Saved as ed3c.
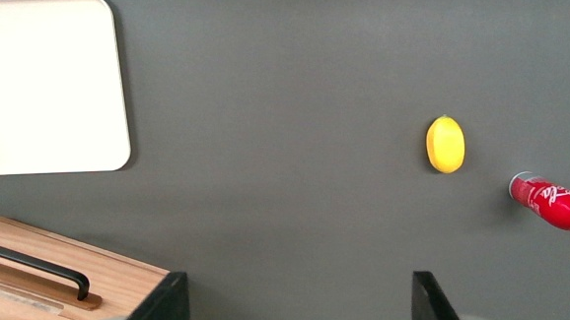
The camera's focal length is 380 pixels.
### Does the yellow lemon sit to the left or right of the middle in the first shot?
Right

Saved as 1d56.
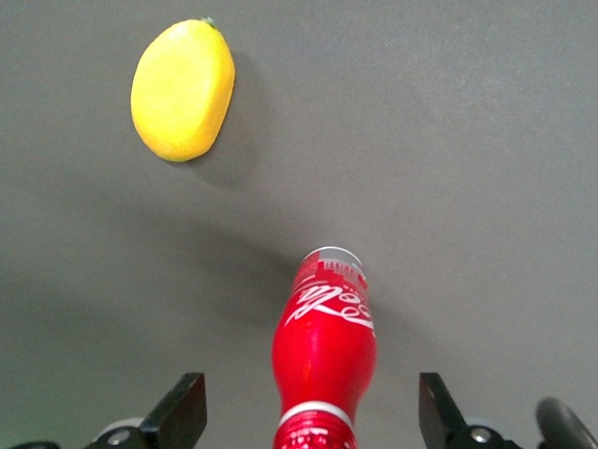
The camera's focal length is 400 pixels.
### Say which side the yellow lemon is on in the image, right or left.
Left

